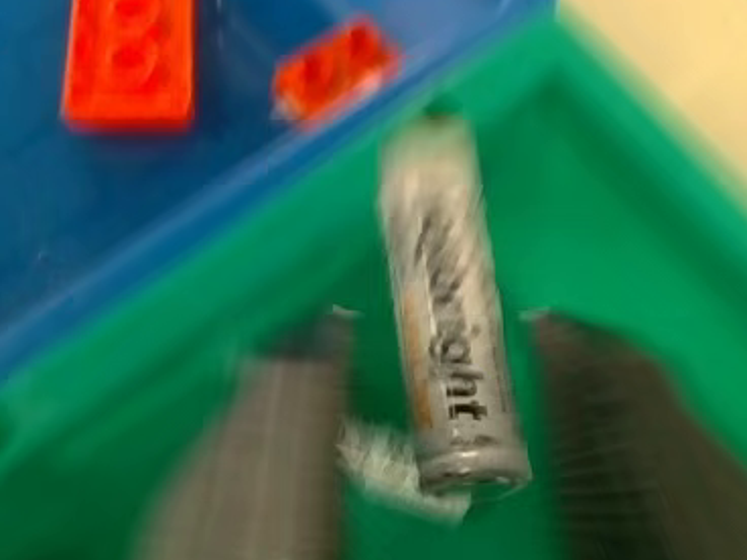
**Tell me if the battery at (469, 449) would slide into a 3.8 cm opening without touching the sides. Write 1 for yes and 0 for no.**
1

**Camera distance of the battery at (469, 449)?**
about 10.2 cm

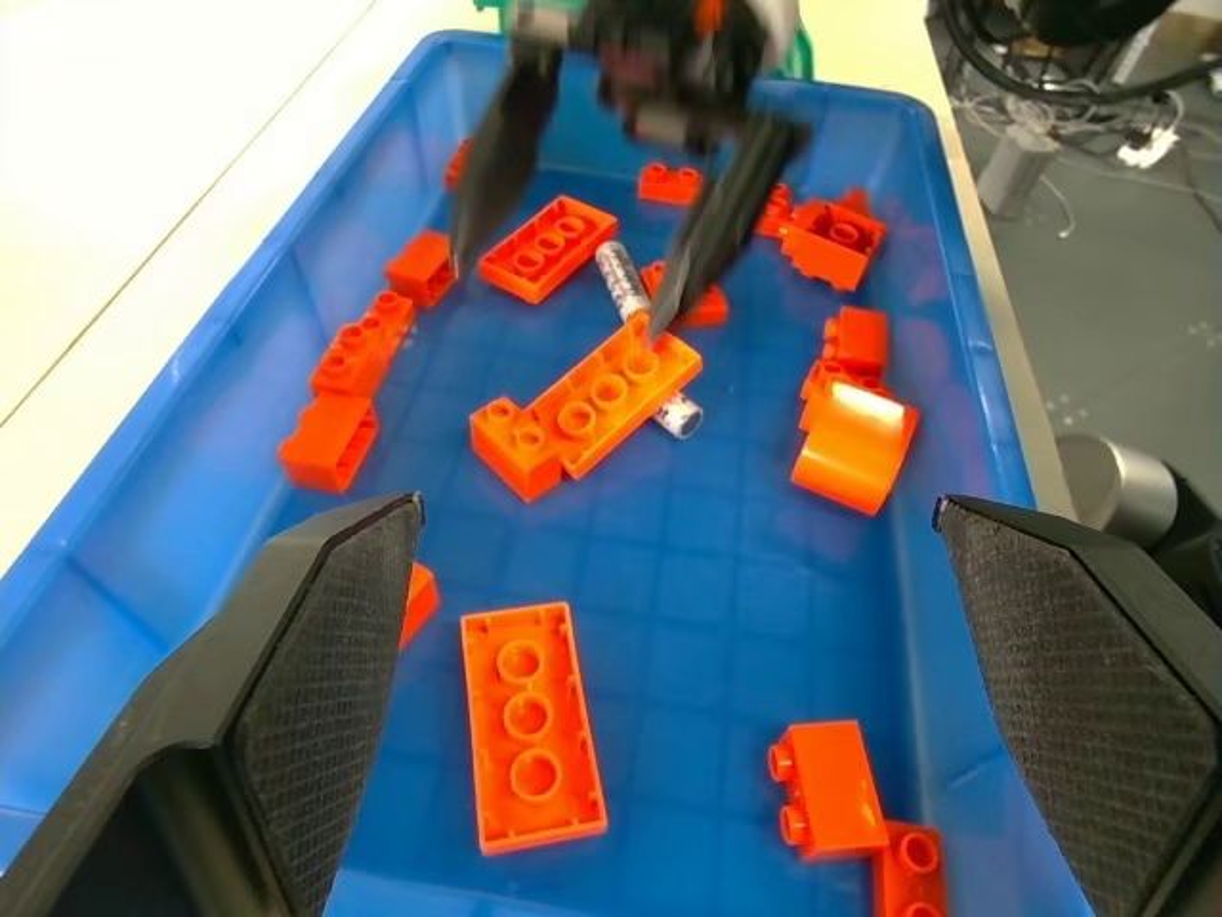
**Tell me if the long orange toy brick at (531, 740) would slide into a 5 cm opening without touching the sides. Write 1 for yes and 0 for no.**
1

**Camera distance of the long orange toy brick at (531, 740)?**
about 18.8 cm

